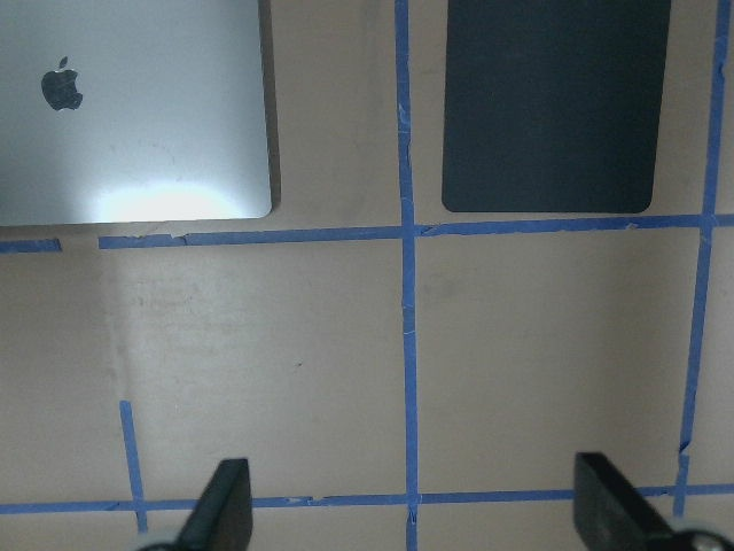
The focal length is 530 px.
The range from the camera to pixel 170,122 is 0.407 meters.
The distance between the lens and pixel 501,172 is 0.418 meters.
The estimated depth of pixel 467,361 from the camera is 0.452 meters.
